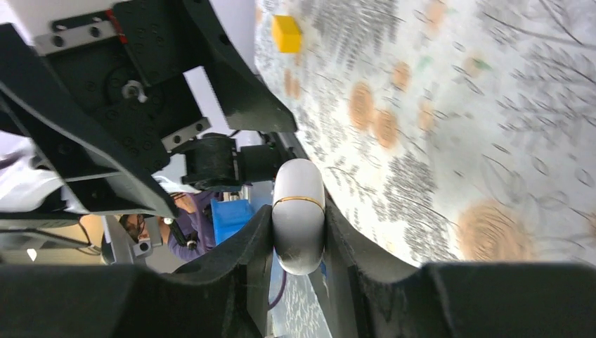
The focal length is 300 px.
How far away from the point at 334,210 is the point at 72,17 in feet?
0.592

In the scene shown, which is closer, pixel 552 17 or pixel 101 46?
pixel 552 17

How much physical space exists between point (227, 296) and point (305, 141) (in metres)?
0.351

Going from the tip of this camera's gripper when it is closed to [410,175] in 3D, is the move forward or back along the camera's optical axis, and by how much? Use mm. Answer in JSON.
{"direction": "forward", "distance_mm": 55}

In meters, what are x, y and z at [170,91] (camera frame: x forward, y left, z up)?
(0.218, 0.094, 0.059)

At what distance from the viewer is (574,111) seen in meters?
0.111

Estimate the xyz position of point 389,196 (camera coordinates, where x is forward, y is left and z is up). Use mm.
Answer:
(230, -67, -18)

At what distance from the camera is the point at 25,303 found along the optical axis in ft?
0.103

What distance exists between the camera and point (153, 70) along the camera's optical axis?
0.197 metres

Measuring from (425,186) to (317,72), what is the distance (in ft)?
0.651

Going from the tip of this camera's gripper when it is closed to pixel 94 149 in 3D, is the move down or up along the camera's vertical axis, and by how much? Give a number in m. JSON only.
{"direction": "up", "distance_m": 0.029}

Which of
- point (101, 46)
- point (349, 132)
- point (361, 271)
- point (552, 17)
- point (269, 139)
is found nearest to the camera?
point (361, 271)

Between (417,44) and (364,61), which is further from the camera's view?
(364,61)

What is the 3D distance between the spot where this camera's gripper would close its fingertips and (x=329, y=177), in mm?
190

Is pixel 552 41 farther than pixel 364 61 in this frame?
No

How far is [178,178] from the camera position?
45.2cm

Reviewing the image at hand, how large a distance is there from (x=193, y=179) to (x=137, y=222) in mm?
548

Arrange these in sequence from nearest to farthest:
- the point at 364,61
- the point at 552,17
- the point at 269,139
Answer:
1. the point at 552,17
2. the point at 364,61
3. the point at 269,139

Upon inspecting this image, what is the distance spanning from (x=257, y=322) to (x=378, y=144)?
181 mm

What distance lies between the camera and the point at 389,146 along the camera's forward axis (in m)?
0.224

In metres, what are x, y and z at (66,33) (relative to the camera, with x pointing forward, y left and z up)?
(0.167, 0.130, 0.077)

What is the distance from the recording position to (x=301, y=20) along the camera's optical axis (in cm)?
36.9

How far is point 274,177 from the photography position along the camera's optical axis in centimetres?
50.8

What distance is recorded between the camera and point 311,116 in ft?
1.217

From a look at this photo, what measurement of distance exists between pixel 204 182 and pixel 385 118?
31.1 centimetres

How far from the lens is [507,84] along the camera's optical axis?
0.438 ft

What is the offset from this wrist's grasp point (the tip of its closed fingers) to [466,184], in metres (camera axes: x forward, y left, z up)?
(0.011, -0.089, 0.012)
